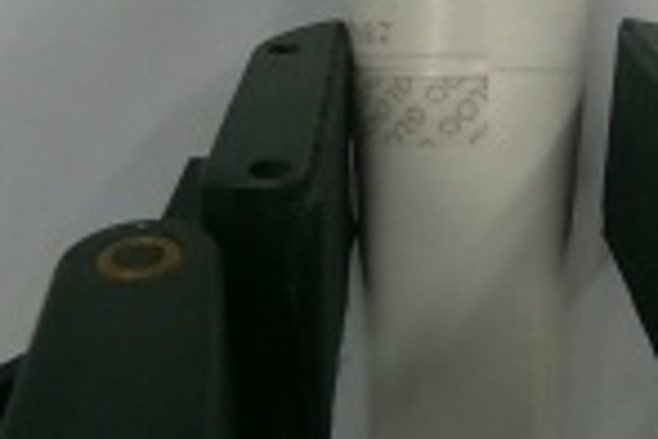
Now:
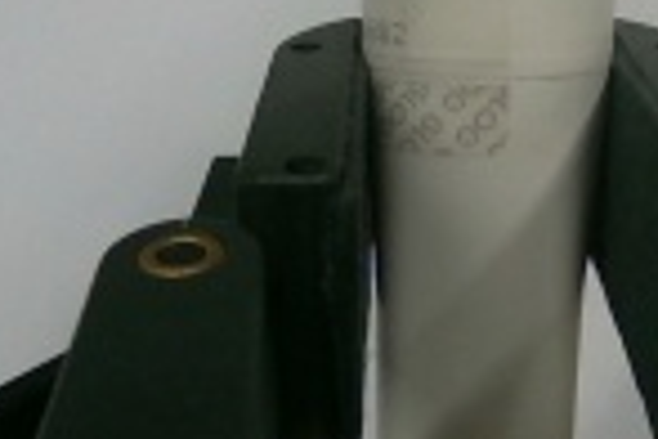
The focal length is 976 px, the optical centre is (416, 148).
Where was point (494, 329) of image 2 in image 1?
moved
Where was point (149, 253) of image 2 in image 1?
on the gripper
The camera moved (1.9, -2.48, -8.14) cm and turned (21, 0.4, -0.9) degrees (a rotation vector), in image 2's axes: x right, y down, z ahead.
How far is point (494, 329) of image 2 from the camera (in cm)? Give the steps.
Match in image 1: it moved, so can't triangulate
Depth ≈ 9.3 cm
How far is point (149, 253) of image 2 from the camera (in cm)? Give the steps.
Match in image 1: it moves with the camera, so can't triangulate
Depth ≈ 7.6 cm
